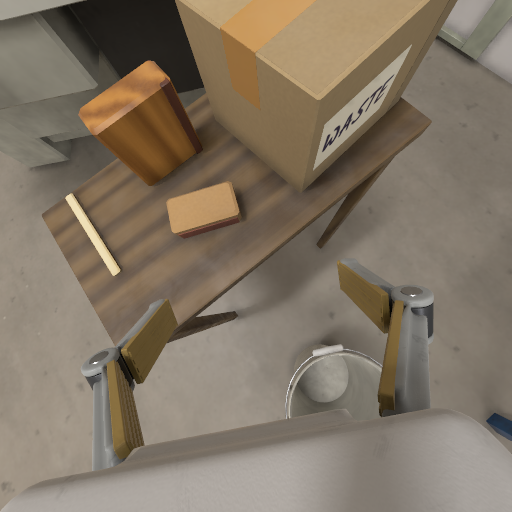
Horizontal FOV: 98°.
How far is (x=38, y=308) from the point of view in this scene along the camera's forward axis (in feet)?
3.751

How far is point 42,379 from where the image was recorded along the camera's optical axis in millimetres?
1063

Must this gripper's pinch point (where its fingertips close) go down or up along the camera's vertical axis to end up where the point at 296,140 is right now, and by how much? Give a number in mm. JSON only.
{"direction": "up", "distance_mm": 158}

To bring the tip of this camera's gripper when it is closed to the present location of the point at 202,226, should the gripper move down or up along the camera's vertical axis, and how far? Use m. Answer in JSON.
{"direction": "up", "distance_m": 0.073}

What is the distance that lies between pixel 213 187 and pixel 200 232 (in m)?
0.068

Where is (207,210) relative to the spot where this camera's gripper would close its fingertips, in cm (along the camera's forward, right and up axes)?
(14.1, -6.7, 9.4)

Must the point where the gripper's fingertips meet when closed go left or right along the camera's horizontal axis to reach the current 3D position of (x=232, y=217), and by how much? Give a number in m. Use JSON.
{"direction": "left", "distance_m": 0.032}

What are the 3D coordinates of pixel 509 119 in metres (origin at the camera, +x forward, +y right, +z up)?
(1.108, 1.267, 0.682)

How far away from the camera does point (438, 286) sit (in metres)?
0.977

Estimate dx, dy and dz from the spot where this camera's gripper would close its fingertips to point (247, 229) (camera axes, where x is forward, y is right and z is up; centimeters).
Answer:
(16.2, -1.2, 7.0)

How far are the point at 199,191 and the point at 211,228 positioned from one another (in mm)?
55

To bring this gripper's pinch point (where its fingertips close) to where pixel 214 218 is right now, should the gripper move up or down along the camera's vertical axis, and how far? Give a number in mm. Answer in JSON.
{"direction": "up", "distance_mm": 83}

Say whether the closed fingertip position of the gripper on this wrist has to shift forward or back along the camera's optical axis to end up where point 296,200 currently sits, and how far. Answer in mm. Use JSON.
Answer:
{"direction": "forward", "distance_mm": 164}

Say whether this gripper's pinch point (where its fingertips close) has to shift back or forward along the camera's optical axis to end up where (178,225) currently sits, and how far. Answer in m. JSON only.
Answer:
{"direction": "forward", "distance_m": 0.141}

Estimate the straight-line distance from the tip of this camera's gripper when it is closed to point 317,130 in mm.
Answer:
174

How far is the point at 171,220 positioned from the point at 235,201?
9.4 cm

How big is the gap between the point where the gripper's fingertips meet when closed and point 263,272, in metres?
0.900

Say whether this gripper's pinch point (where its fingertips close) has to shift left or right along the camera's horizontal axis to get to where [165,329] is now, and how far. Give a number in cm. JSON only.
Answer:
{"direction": "left", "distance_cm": 6.4}

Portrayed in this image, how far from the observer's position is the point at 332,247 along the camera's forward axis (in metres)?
1.060

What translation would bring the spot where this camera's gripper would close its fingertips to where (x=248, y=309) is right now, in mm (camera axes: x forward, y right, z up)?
(868, -34, -220)
